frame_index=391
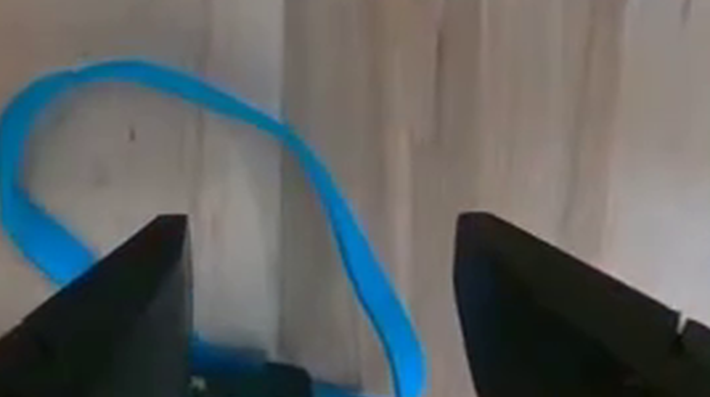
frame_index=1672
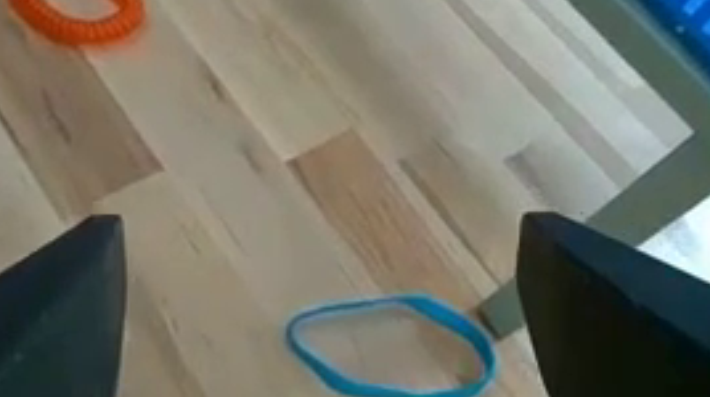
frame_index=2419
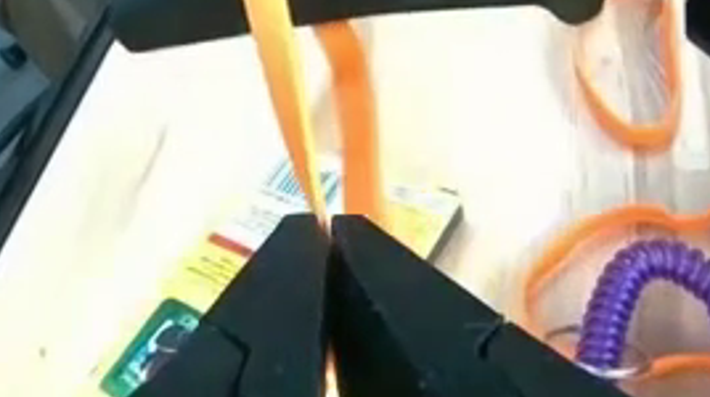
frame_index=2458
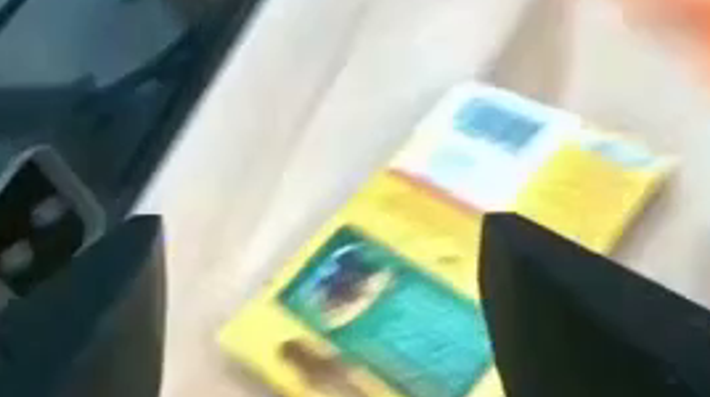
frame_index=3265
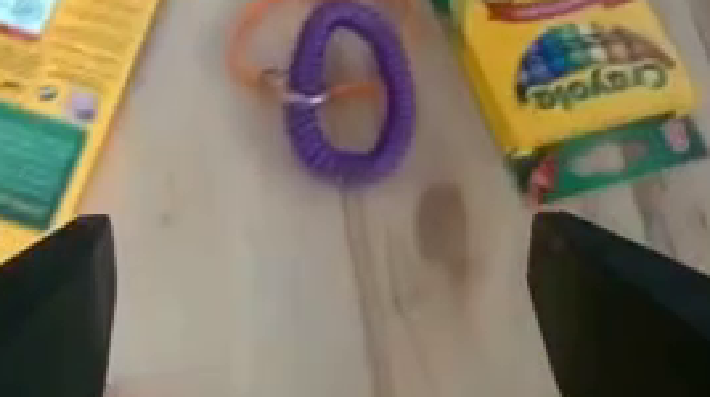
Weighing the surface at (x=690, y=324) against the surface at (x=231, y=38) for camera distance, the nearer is the surface at (x=690, y=324).
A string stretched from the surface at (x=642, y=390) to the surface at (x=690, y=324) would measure 1.1 centimetres.
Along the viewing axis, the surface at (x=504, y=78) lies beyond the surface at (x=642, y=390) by 19.4 centimetres.
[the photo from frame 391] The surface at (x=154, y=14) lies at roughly 11.7 centimetres from the camera.
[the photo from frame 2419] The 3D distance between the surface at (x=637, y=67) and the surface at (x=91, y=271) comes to 19.6 centimetres.
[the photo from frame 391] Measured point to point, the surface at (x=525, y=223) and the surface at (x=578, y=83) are 2.4 centimetres apart.
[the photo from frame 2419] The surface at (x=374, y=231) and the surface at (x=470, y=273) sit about 15.8 centimetres from each other.
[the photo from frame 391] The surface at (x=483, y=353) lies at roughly 10.0 centimetres from the camera.
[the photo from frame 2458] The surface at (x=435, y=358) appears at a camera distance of 22.9 centimetres.
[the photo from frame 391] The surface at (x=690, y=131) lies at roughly 14.8 centimetres from the camera.
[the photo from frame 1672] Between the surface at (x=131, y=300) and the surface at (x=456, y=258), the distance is 13.2 centimetres.
